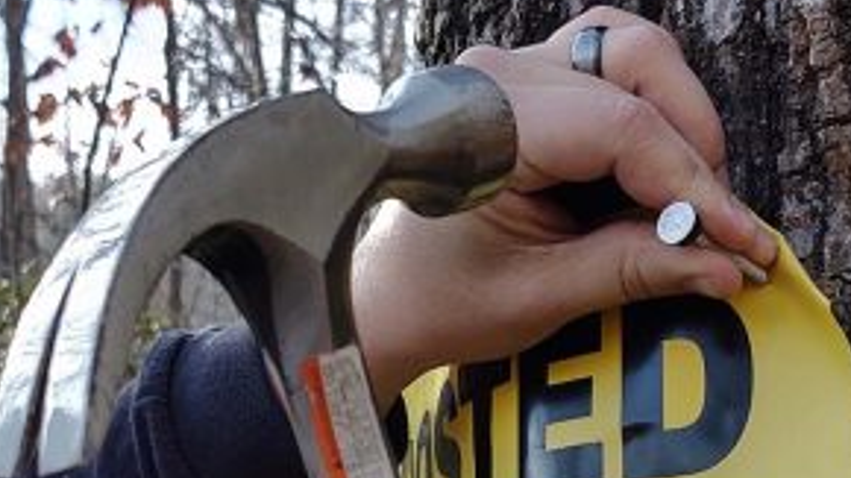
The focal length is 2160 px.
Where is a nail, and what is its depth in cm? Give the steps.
Pixel: (691, 230)
Endpoints: (658, 215), (770, 280)
Span in the image = √((770 − 658)² + (280 − 215)²) = 129 px
Actual span ≈ 3.1 cm
Distance from the camera = focal length × actual span ÷ span in the image = 2160 × 3.1 ÷ 129 = 51.9 cm
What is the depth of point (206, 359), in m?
0.631
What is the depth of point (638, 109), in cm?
53.0
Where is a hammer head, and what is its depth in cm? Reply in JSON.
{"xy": [247, 239], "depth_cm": 47.2}
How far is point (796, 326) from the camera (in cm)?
52.2
